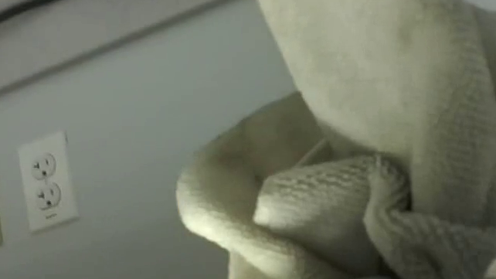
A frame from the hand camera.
Hey, which is nearer the camera, the cloth at 395,173 or the wall outlet at 45,169?
Answer:
The cloth, I think.
Along its longest axis, how long is the wall outlet at 45,169 (cm)? No need to be exact.
Answer:
It's about 12 centimeters long.
